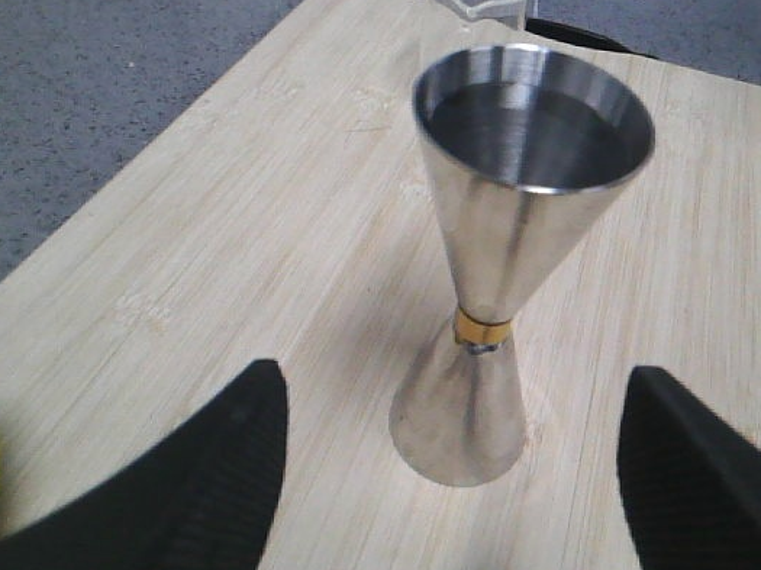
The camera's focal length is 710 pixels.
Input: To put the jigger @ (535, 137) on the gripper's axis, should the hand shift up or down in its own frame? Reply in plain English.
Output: For pointing at the jigger @ (535, 137), the required vertical shift in the end effector's frame is up.
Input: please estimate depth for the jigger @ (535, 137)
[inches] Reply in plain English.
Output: The jigger lies at roughly 5.8in from the camera.
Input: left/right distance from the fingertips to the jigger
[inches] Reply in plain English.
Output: The left/right displacement of the jigger relative to the tool tip is 0.7in right.
